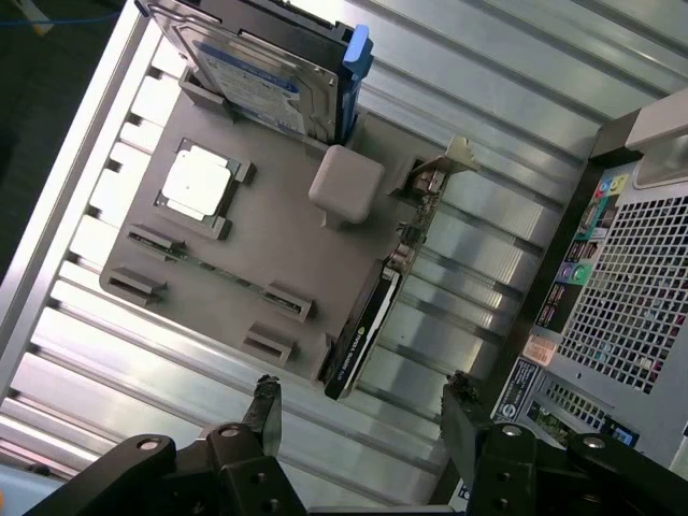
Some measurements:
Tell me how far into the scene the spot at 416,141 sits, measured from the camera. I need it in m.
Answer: 0.336m.
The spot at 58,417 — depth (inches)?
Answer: 13.3in.
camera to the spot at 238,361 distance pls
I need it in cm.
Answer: 34.0cm.
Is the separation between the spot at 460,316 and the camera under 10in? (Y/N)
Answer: N.
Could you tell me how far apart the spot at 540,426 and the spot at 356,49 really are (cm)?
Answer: 27.3cm.
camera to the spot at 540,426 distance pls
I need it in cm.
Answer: 29.6cm.
